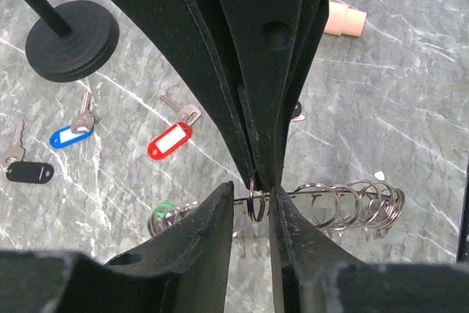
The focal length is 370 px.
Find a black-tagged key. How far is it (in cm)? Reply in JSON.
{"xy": [24, 172], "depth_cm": 37.6}
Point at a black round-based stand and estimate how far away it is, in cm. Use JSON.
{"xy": [67, 56], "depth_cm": 41.5}
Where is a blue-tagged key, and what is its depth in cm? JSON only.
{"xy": [64, 137], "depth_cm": 38.9}
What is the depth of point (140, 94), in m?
0.402
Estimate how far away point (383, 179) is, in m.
0.334
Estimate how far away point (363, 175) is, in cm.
33.7
